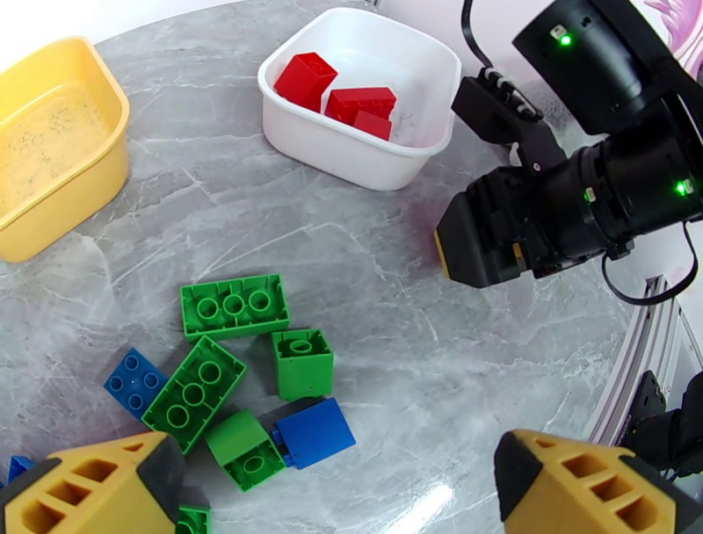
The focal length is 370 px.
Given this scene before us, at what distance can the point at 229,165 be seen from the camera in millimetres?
283

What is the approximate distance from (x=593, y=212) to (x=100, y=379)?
0.985ft

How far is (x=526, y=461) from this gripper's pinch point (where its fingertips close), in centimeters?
4.7

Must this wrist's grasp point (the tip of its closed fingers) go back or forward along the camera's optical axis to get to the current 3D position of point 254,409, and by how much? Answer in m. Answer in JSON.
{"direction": "forward", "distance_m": 0.118}

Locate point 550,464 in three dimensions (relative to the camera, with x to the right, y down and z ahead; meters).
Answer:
(0.048, 0.043, 0.066)

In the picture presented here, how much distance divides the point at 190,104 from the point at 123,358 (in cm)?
24.7

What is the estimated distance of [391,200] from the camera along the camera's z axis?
30.6 centimetres

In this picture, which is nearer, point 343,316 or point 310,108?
point 343,316

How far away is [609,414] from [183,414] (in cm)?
36.9

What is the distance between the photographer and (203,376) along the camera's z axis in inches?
7.69

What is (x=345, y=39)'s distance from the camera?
1.242ft

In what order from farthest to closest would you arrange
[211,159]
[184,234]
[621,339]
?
1. [621,339]
2. [211,159]
3. [184,234]

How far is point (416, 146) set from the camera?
34.1cm

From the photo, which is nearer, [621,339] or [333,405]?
[333,405]

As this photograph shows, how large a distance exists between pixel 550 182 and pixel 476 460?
0.191 m

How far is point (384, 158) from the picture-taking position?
256mm

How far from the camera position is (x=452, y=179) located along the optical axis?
0.341 meters

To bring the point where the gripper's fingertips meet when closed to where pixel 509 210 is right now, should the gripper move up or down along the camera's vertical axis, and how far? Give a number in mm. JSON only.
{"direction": "up", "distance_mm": 84}

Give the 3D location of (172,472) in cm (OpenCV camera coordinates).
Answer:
(-4.7, 5.5, 8.3)

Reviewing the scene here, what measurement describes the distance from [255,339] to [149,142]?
198mm

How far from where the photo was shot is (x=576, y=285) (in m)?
0.324

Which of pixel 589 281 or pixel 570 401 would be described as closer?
pixel 570 401

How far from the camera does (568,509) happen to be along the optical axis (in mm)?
52

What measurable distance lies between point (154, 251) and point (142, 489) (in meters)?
0.201

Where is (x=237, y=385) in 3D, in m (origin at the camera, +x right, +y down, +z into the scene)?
(-0.063, 0.067, 0.213)

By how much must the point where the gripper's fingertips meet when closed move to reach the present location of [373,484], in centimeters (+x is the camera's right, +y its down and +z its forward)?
(1.8, 8.3, 11.4)

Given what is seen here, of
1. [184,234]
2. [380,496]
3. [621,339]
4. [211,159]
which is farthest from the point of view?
[621,339]
